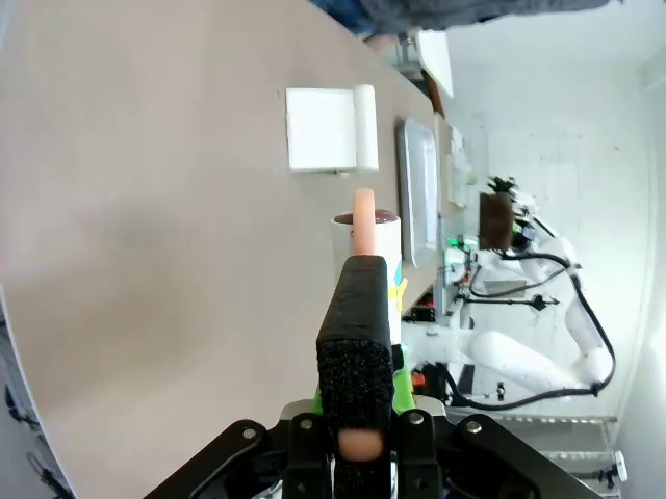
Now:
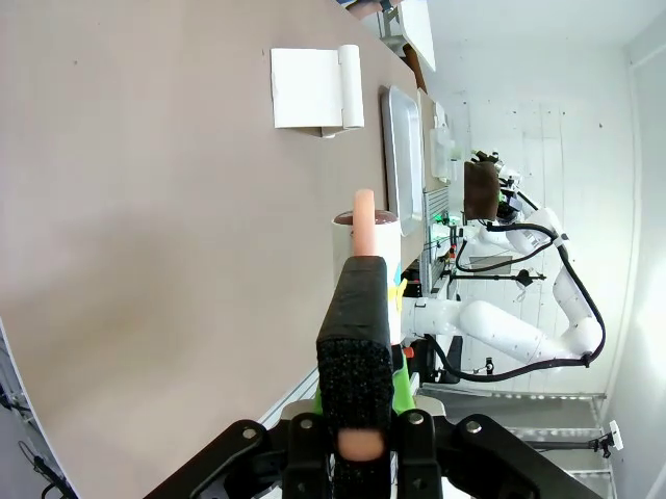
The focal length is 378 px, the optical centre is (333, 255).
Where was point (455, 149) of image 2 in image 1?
[472, 173]
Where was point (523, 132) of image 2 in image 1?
[540, 156]
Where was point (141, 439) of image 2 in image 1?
[153, 467]
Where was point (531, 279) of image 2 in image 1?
[544, 303]
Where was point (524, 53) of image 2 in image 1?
[542, 76]
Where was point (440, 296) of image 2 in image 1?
[453, 322]
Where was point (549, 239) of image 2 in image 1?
[563, 268]
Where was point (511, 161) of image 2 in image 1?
[527, 186]
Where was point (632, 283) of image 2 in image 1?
[645, 308]
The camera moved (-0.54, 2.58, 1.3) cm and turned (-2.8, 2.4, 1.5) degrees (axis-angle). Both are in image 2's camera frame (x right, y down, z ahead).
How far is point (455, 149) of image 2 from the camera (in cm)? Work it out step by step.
Same point in image 1: (472, 173)
Lens distortion: too large to triangulate
Depth ≈ 271.2 cm
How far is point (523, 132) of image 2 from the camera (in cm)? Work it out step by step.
Same point in image 1: (540, 156)
Lens distortion: too large to triangulate
Depth ≈ 354.2 cm
